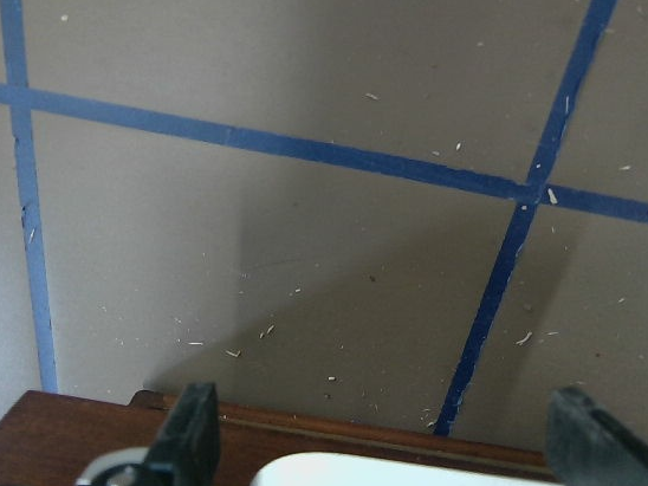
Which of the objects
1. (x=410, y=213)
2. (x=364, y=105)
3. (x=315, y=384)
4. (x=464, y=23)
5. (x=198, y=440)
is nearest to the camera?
(x=198, y=440)

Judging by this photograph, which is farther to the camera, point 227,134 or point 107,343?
point 107,343

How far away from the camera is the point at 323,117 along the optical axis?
0.248 m

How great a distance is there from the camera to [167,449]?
11.1cm

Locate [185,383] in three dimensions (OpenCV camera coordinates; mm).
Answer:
(-83, 84, 331)

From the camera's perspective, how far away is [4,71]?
0.256 metres

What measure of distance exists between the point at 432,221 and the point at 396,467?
0.123 metres

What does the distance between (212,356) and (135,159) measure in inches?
4.71

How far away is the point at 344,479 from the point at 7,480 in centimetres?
15.8

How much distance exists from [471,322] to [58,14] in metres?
0.241

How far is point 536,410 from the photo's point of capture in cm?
31.0

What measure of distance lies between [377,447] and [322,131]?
7.17 inches

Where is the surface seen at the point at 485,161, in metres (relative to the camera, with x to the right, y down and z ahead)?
(0.073, -0.037, 0.248)

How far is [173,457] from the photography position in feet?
0.362

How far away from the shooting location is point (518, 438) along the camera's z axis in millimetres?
322

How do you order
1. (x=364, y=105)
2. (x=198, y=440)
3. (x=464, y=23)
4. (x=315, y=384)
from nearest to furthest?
1. (x=198, y=440)
2. (x=464, y=23)
3. (x=364, y=105)
4. (x=315, y=384)

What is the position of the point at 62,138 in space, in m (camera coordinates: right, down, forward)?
(-0.124, -0.049, 0.268)

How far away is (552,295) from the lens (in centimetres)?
27.5

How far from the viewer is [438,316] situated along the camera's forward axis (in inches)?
11.37

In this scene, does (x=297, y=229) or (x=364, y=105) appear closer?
(x=364, y=105)

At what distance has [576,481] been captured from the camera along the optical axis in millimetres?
124

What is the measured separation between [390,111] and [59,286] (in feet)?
0.668
